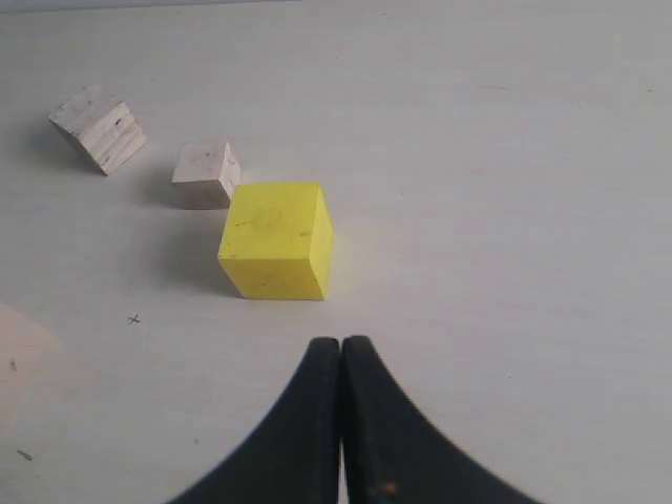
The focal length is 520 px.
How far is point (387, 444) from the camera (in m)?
0.074
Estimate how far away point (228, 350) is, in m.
0.357
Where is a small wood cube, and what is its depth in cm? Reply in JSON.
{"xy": [97, 121], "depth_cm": 43.9}
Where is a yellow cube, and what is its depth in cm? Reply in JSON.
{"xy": [278, 231], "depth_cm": 33.2}
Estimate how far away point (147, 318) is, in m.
0.381
